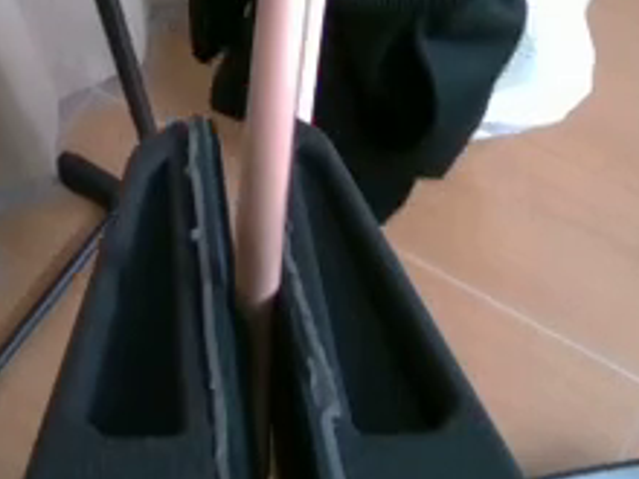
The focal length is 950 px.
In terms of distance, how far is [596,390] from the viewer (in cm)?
114.9

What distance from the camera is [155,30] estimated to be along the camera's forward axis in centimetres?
135.2

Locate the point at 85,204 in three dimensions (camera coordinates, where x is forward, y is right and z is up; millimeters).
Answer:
(1277, -324, 49)

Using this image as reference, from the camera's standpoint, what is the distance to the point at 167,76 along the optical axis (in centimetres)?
134.9

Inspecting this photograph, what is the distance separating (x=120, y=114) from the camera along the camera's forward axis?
1315 millimetres

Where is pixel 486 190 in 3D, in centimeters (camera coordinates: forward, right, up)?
(127.7, 21.0, 6.6)

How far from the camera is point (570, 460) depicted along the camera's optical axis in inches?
43.97

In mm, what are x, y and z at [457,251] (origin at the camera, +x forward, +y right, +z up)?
(1237, 167, -12)

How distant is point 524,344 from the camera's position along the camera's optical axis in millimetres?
1175

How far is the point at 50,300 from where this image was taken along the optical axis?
120.4 centimetres

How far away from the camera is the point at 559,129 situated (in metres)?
1.315

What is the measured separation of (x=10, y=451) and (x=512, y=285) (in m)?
0.644

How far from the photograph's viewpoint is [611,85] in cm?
134.5
